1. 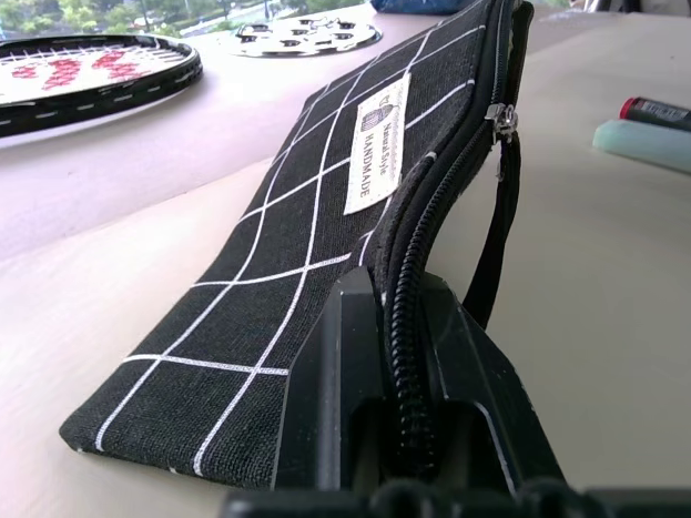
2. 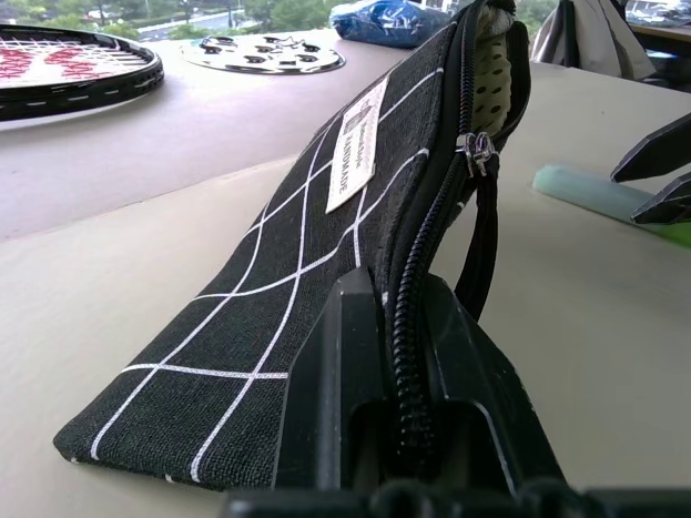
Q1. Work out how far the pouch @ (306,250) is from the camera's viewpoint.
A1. 15.1 cm

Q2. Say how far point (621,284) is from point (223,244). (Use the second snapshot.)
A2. 18.7 cm

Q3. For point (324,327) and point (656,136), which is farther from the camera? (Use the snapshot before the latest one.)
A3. Point (656,136)

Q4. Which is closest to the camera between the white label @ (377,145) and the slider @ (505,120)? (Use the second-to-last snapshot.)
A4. The slider

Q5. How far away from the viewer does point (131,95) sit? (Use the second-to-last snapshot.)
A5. 29.3 cm

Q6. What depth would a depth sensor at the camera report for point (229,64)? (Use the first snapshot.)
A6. 41.6 cm

